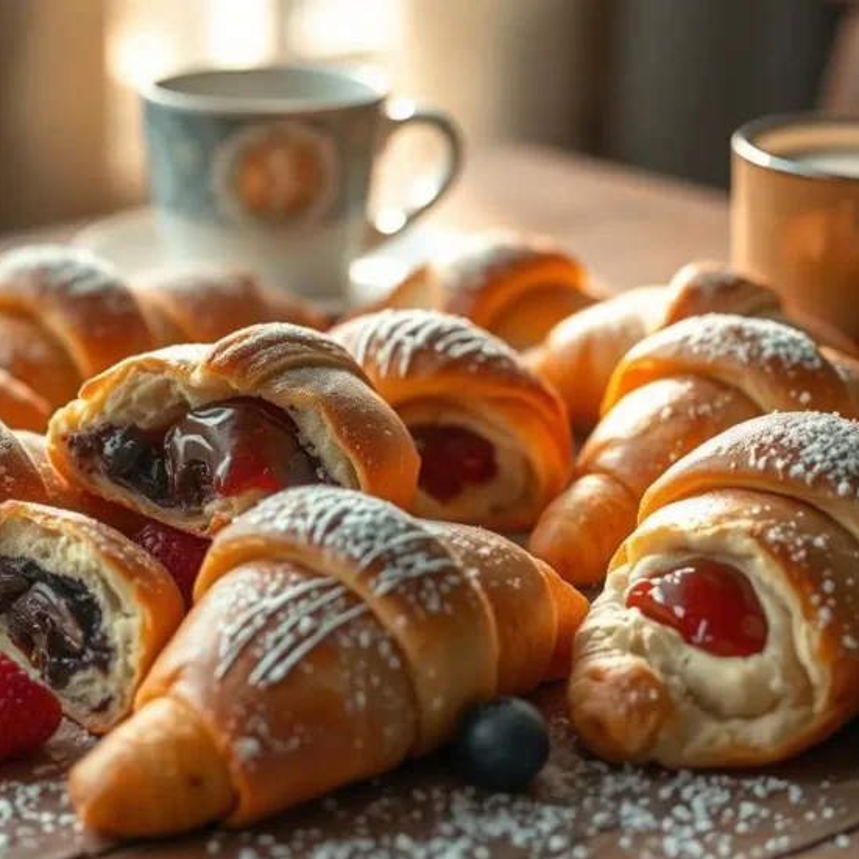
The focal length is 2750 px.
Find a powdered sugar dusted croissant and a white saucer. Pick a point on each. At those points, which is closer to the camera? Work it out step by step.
Powdered sugar dusted croissant: at (321, 661), depth ≈ 53.9 cm
White saucer: at (365, 273), depth ≈ 83.8 cm
Depths: 53.9 < 83.8
Closer to the camera: powdered sugar dusted croissant
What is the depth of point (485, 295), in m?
0.745
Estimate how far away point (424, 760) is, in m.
0.563
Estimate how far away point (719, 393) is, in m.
0.655
